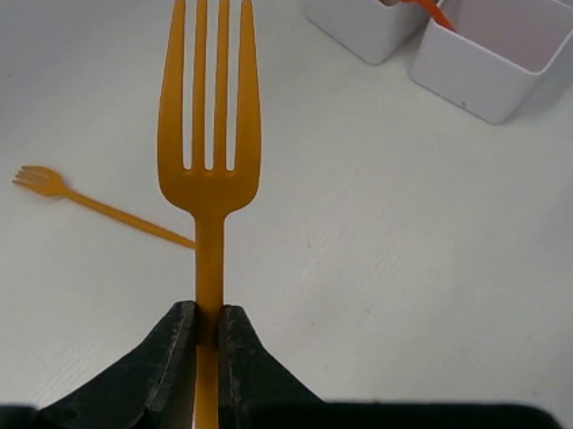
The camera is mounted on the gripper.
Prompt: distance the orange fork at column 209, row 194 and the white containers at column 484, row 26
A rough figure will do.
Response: 42 cm

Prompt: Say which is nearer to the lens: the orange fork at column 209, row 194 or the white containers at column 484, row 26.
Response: the orange fork

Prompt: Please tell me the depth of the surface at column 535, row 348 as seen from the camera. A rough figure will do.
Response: 40 cm

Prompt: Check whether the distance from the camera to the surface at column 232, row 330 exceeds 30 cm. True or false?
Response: false

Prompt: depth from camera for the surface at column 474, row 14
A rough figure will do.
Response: 46 cm

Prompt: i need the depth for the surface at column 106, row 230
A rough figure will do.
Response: 42 cm

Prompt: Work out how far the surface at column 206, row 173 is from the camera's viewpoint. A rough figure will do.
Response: 12 cm

